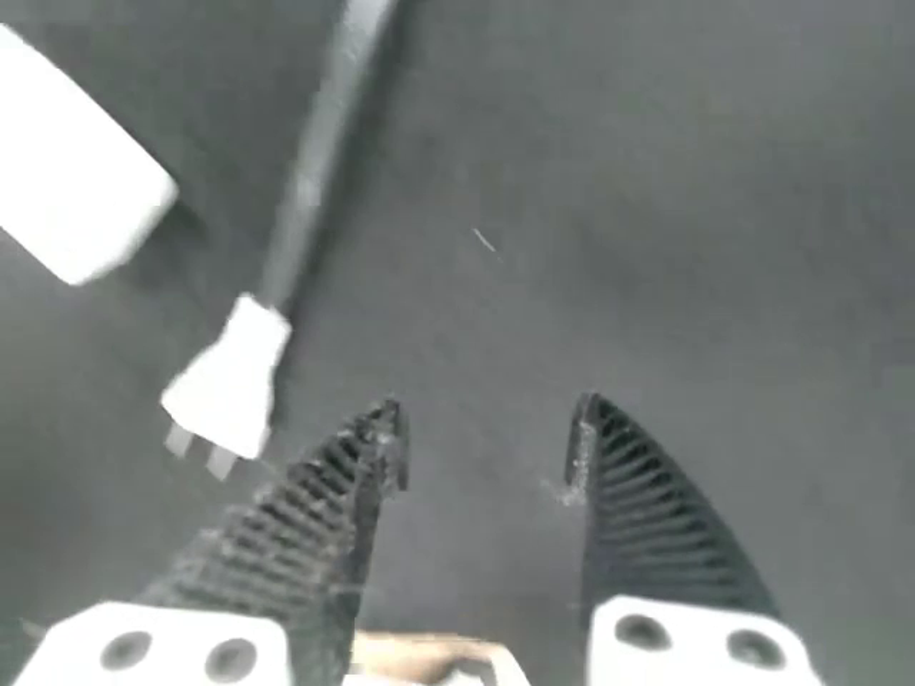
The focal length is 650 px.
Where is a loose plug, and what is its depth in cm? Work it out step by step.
Location: (226, 383)
Opposite edges: (190, 361), (271, 410)
Span in pixels = sqrt((271 - 190)^2 + (410 - 361)^2) = 95 px
Physical span ≈ 2.5 cm
Distance = focal length * physical span / span in pixels = 650 * 2.5 / 95 = 17.1 cm
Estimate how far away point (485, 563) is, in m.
0.202
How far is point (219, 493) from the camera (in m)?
0.196
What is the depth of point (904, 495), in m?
0.187
